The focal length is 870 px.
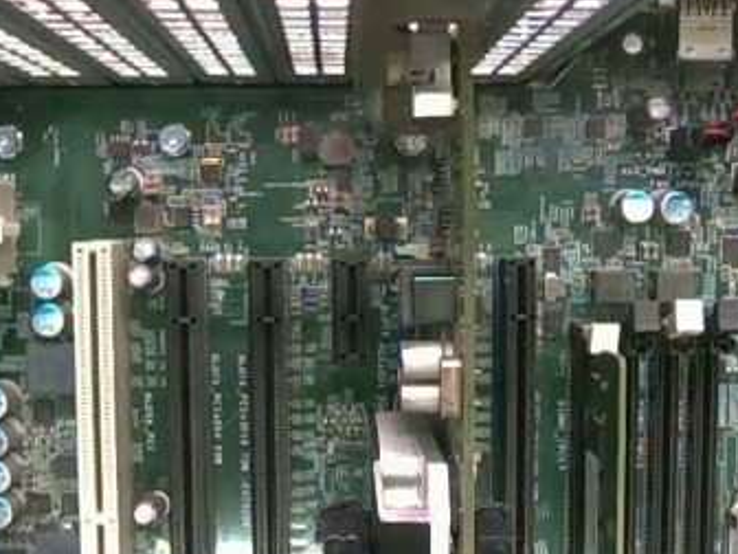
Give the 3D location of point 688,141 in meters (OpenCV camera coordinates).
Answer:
(0.077, -0.032, 0.207)

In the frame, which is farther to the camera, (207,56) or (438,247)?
(438,247)

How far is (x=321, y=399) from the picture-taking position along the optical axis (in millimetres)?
220

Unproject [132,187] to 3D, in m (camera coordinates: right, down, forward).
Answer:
(-0.057, -0.022, 0.209)

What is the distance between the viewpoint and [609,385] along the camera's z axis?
19.7 centimetres

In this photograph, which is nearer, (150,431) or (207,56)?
(207,56)

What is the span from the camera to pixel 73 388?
0.212m

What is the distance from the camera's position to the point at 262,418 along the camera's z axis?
219 millimetres

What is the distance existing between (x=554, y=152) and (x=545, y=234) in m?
0.021

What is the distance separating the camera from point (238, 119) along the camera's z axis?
215mm

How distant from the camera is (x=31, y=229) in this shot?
0.705 ft

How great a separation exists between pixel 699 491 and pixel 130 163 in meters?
0.167

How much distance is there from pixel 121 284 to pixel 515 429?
0.104 m

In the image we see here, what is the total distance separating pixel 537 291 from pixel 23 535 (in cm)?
14.5

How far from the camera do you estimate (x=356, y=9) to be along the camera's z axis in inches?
5.37

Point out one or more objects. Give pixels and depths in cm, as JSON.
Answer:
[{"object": "gpu", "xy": [414, 491], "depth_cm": 13.3}, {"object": "motherboard", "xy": [255, 176], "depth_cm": 21.7}]

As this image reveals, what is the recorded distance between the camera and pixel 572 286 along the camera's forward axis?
0.724 ft

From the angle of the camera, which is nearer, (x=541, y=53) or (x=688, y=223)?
(x=541, y=53)
